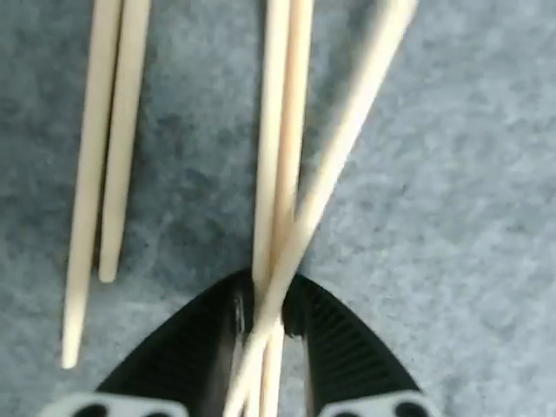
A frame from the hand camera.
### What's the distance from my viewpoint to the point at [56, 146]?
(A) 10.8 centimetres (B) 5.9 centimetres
(A)

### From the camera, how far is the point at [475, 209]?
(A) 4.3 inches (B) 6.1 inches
(A)

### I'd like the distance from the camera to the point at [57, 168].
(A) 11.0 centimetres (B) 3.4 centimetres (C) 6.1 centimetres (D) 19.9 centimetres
(A)

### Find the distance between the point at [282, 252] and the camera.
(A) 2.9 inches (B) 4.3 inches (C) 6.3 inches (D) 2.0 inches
(B)

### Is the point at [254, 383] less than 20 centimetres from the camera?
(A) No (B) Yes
(B)

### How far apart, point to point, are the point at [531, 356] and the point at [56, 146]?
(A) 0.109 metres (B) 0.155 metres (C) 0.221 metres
(B)

